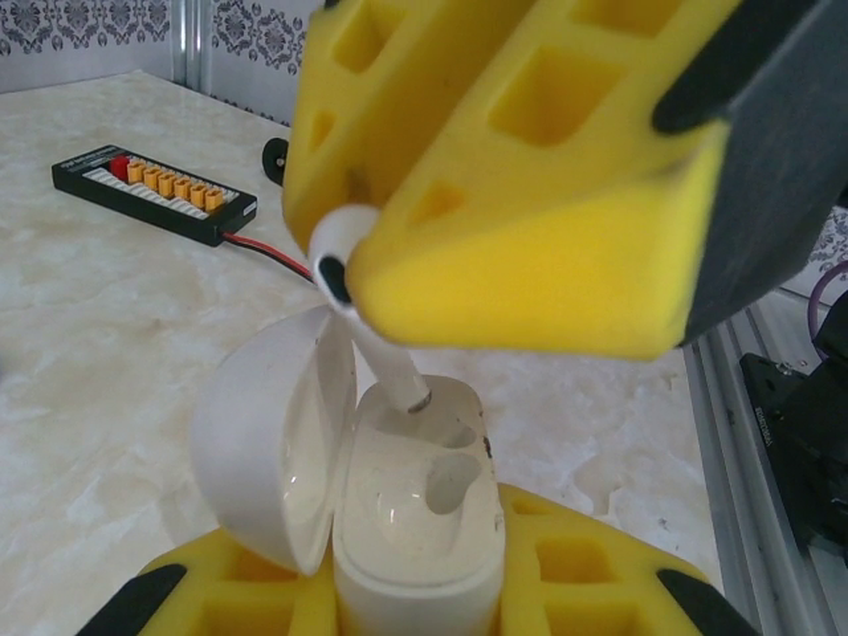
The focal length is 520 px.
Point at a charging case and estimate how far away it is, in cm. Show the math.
Position in the image: (298, 464)
Endpoints: (229, 356), (499, 589)
Size in pixels = sqrt((499 - 229)^2 + (589 - 356)^2) = 357 px
Actual size: about 4.2 cm
Distance from the camera = focal length * actual size / size in pixels = 520 * 4.2 / 357 = 6.1 cm
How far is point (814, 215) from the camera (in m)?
0.065
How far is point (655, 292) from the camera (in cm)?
5.1
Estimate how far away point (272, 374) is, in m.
0.062
